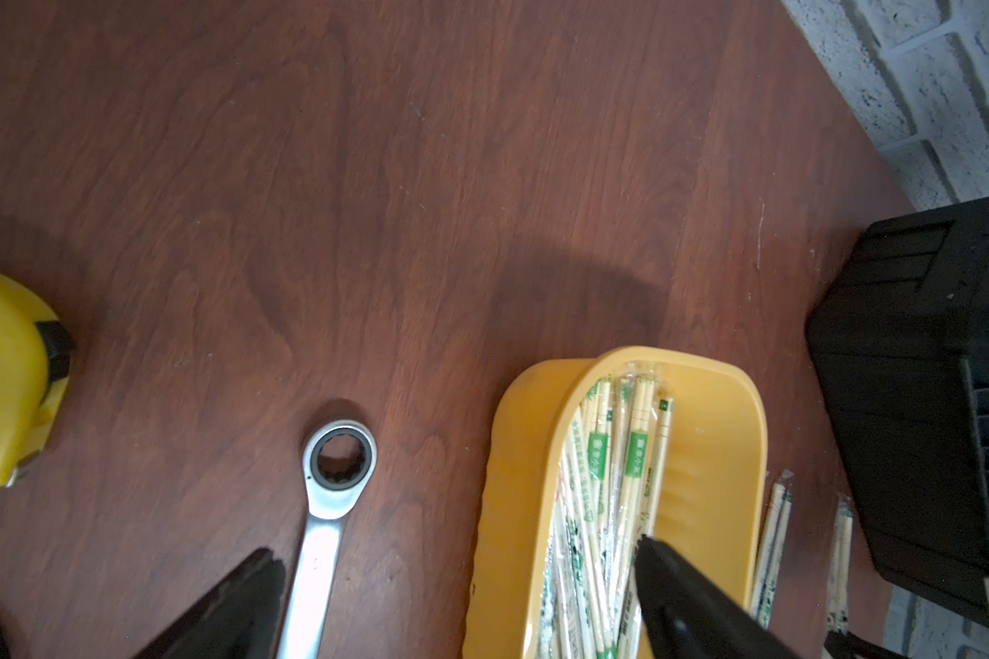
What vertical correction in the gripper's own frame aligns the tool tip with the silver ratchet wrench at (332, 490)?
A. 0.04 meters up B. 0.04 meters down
B. 0.04 meters down
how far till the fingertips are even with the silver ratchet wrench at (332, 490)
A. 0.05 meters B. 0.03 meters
A. 0.05 meters
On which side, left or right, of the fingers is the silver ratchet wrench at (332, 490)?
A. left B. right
A. left
